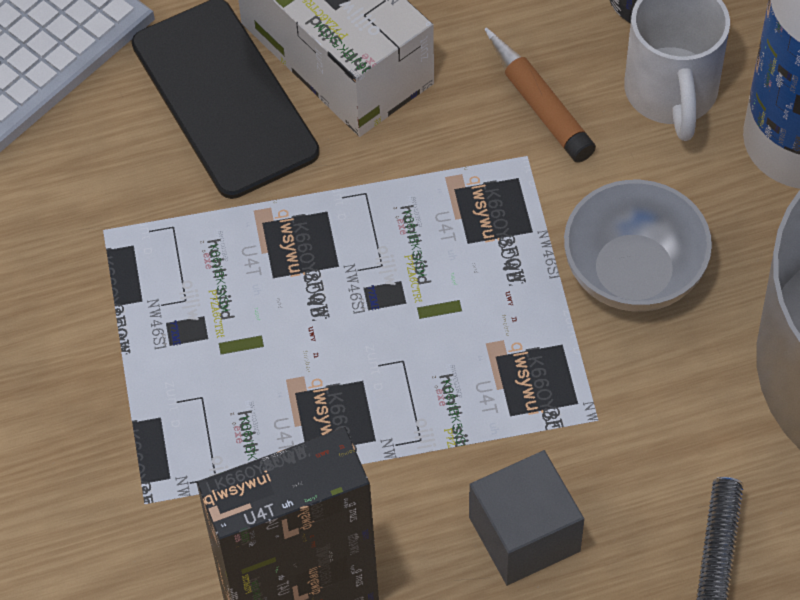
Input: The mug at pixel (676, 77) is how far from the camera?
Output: About 1.51 metres.
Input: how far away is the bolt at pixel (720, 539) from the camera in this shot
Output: About 1.37 metres.
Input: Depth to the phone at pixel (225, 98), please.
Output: About 1.57 metres.
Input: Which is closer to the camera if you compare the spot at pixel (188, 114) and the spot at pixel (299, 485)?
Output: The spot at pixel (299, 485).
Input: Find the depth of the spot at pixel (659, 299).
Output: About 1.45 metres.
